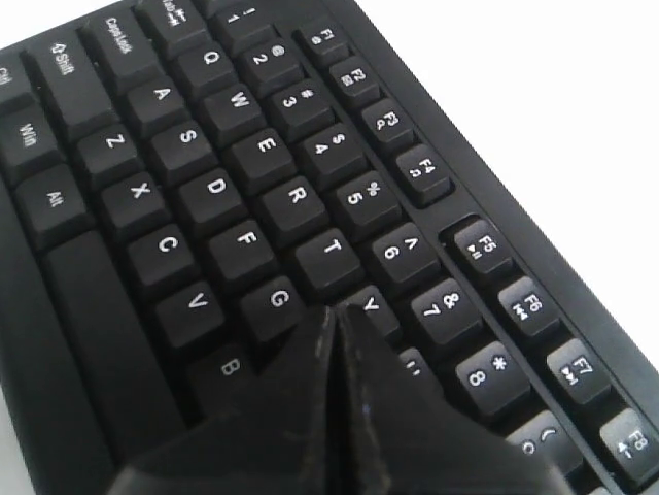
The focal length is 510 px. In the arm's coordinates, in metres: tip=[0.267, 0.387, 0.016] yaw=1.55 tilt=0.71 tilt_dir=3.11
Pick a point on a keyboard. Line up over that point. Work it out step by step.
Keyboard: at (222, 167)
Going straight down, the gripper lands at: (334, 372)
Offset right in the picture ≈ -0.033 m
Offset up in the picture ≈ 0.058 m
Picture right, in the arm's axes = (cos(yaw), sin(yaw)) = (cos(1.55), sin(1.55)) = (0.021, 1.000)
Picture up, in the arm's axes = (-sin(yaw), cos(yaw)) = (-1.000, 0.021)
Move = offset right × picture right + offset up × picture up = -0.033 × (0.021, 1.000) + 0.058 × (-1.000, 0.021) = (-0.059, -0.032) m
New position = tip + move = (0.267, 0.387) + (-0.059, -0.032) = (0.208, 0.355) m
Length of the move = √((-0.059)² + (-0.032)²) = 0.067 m
Lined up already (within 0.02 m)? 0.067 ≥ 0.02, so no
